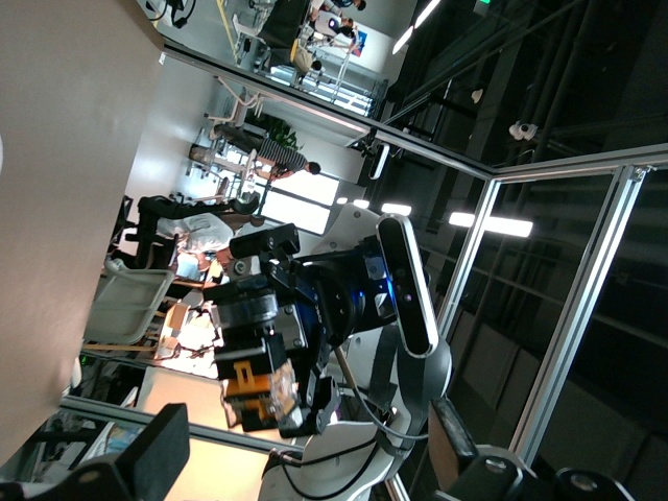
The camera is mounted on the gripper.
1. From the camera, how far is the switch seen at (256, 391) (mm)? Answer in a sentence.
The switch seen at (256, 391) has a depth from the camera of 228mm.
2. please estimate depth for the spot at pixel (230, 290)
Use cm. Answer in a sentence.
The spot at pixel (230, 290) appears at a camera distance of 24.2cm.
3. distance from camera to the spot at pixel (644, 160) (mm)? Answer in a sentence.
The spot at pixel (644, 160) sits 786mm from the camera.
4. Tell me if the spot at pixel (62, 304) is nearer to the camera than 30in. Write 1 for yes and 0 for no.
0
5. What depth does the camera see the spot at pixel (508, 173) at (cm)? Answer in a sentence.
Relative to the camera, the spot at pixel (508, 173) sits at a depth of 122.9cm.
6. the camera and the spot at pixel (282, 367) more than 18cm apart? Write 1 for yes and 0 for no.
1
